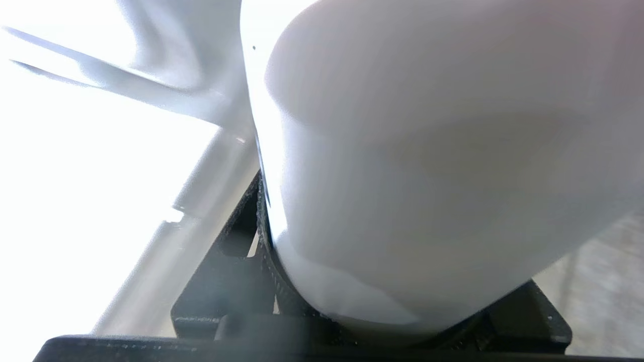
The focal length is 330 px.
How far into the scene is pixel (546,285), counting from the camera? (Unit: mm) 514 mm
